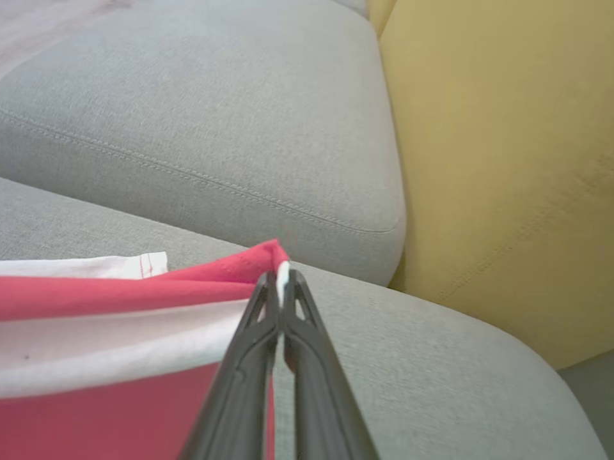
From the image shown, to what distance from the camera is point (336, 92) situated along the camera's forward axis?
1.846ft

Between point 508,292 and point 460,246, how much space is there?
73 millimetres

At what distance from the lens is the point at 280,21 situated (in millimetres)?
714

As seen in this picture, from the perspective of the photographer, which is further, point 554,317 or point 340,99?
point 340,99

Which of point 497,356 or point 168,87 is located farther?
point 168,87

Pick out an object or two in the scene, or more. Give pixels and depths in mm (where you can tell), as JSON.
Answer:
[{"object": "garment", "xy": [59, 294]}, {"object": "yellow backrest", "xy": [539, 160], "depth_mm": 332}]

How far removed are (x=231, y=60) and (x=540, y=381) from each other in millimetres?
544

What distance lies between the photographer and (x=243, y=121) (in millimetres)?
397

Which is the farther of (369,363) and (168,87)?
(168,87)

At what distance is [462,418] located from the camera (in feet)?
0.704

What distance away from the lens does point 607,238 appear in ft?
1.020

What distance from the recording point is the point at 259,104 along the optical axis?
42.9 cm

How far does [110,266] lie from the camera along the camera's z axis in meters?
0.193

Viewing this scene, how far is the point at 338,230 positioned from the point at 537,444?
26.1 cm

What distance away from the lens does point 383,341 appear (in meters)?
0.235

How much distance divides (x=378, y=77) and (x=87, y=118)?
24.02 inches

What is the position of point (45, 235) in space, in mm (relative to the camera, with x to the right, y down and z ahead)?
(-178, 3, 198)

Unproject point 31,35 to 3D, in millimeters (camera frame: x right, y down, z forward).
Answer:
(-953, -683, 1025)
